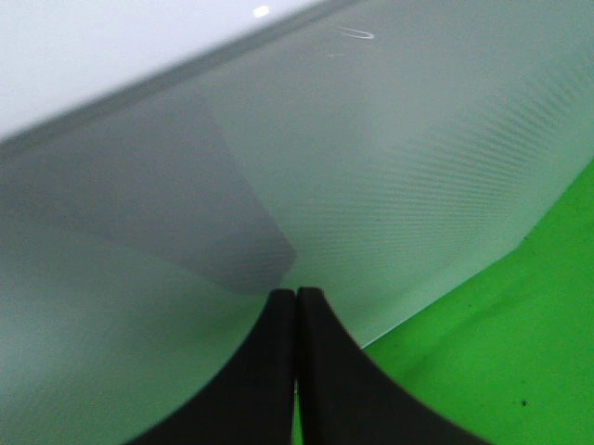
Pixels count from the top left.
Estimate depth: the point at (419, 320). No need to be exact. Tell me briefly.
The point at (419, 320) is at a depth of 29 centimeters.
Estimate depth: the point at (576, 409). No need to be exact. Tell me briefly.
The point at (576, 409) is at a depth of 26 centimeters.
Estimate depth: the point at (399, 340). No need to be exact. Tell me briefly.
The point at (399, 340) is at a depth of 29 centimeters.
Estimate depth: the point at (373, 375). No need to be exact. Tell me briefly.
The point at (373, 375) is at a depth of 8 centimeters.
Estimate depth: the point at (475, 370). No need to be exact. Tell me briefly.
The point at (475, 370) is at a depth of 28 centimeters.
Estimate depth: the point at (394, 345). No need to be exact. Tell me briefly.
The point at (394, 345) is at a depth of 29 centimeters.
